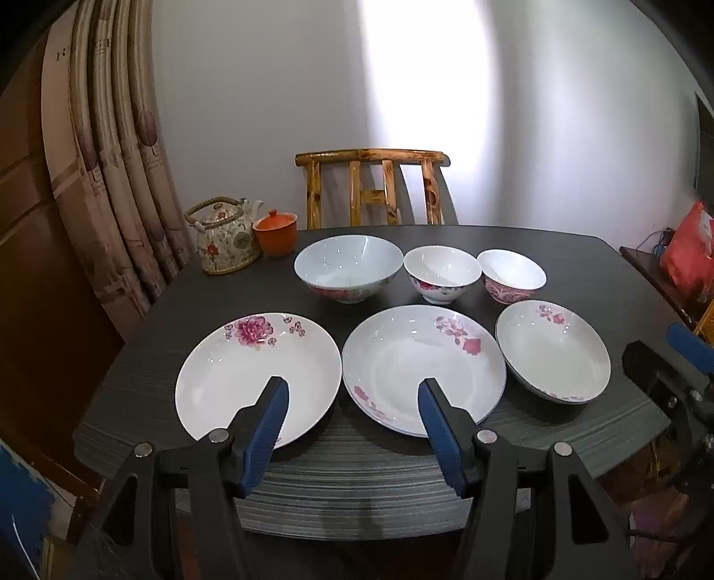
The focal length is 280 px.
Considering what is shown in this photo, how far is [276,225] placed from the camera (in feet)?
1.569

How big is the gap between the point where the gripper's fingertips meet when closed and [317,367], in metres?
0.164

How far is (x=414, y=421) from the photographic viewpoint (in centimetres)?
22.9

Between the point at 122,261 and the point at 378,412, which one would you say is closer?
the point at 378,412

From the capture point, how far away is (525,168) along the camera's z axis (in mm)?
631

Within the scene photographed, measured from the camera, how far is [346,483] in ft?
0.646

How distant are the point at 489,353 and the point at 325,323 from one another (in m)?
0.209

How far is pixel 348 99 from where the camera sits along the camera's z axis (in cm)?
58.2

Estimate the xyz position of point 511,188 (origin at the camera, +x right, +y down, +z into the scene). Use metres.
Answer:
(0.490, -0.365, 0.681)

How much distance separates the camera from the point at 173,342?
344 mm

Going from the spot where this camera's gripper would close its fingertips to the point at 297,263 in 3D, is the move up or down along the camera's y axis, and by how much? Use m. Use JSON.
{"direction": "up", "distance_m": 0.096}

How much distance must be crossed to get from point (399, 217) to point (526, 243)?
1.279ft

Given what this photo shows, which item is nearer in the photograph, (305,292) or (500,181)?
(305,292)

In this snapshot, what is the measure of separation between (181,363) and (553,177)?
3.442ft

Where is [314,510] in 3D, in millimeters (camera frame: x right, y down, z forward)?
(-30, 166, 178)

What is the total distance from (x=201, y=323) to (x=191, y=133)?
2.284 ft

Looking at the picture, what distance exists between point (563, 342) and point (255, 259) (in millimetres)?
549

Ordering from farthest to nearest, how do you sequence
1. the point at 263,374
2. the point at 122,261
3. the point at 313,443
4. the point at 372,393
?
the point at 122,261 > the point at 263,374 > the point at 372,393 > the point at 313,443

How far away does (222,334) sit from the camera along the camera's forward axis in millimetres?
311

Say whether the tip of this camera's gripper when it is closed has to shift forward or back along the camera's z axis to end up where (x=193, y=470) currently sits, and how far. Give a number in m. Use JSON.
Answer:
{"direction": "back", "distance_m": 0.075}

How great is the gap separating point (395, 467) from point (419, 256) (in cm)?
29.3

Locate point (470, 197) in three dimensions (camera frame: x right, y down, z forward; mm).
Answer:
(358, -330, 721)

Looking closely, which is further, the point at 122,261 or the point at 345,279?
the point at 122,261

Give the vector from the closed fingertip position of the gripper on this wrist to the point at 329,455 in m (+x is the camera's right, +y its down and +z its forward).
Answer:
(-0.020, 0.097, 0.089)

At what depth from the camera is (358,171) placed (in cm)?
67.3

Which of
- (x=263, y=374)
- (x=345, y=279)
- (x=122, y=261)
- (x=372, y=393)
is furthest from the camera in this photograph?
(x=122, y=261)

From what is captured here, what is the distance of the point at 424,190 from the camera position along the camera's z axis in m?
0.661
